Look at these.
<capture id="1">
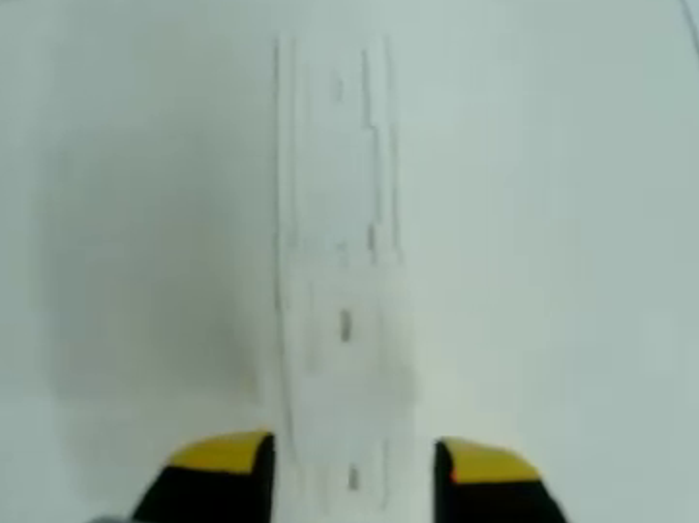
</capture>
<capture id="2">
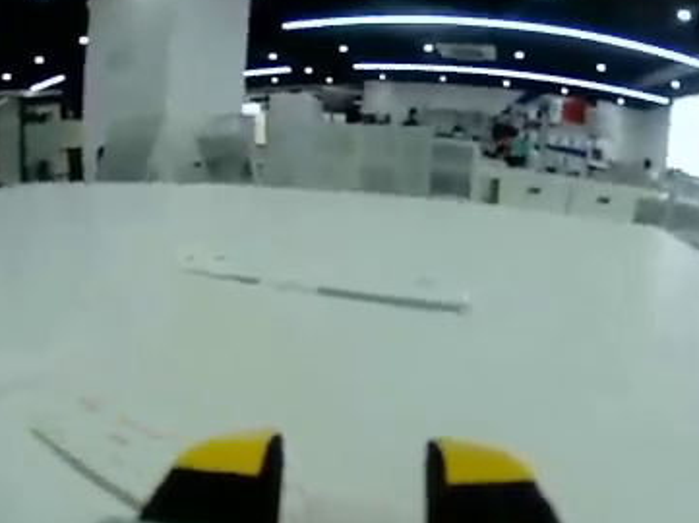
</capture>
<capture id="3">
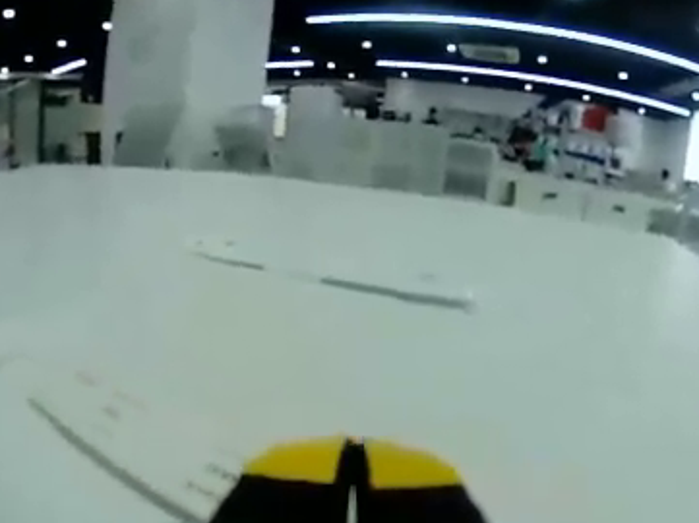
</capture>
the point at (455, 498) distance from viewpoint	7.7 centimeters
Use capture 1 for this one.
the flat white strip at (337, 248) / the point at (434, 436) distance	7.9 centimeters
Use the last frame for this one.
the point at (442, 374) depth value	21.1 centimeters
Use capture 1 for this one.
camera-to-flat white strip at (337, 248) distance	13.2 centimeters
